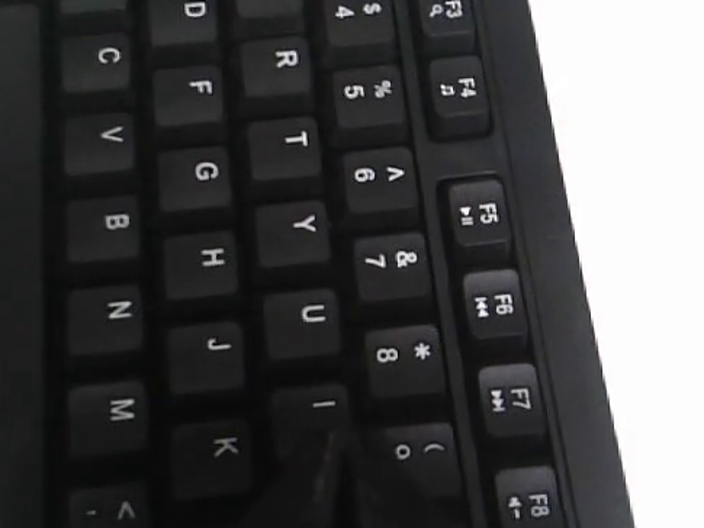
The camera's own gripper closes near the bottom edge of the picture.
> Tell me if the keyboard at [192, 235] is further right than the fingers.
no
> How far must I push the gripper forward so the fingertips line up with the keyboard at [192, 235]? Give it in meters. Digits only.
0.042
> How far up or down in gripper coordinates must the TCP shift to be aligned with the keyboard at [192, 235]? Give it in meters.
up: 0.039
